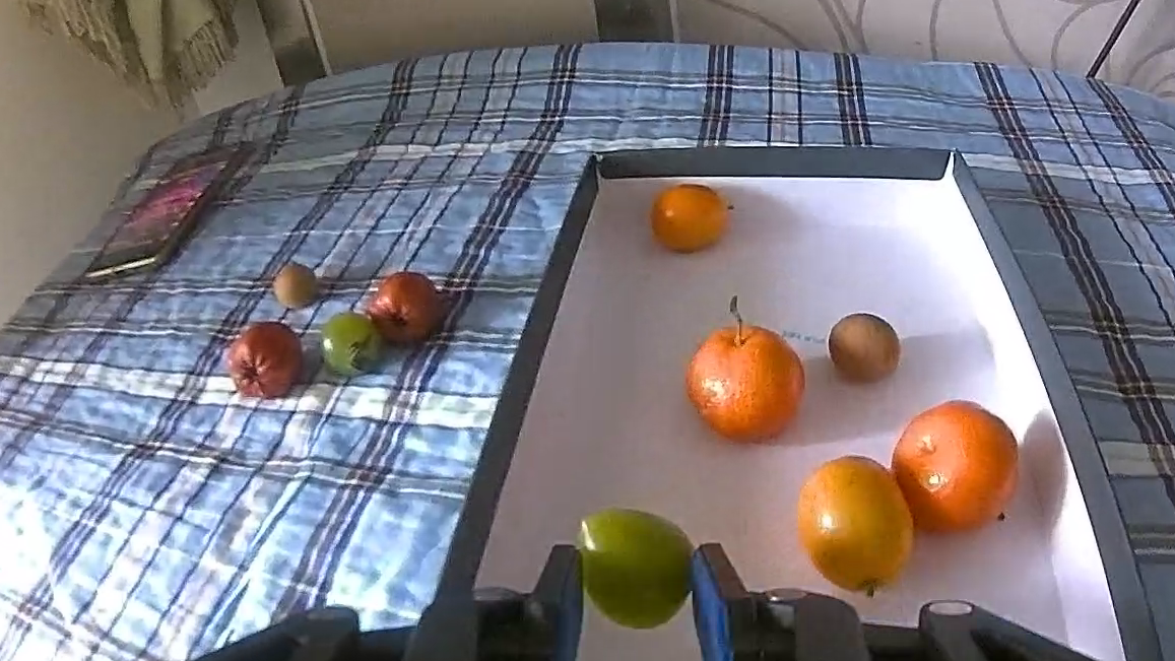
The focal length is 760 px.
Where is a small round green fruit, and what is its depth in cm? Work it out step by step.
Position in the image: (634, 568)
Edge pixels: (635, 510), (635, 629)
Apparent size = 629 - 510 = 119 px
True size ≈ 2.3 cm
Depth = focal length × true size / apparent size = 760 × 2.3 / 119 = 14.7 cm
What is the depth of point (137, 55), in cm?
54.5
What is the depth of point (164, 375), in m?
0.34
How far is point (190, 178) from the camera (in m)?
0.51
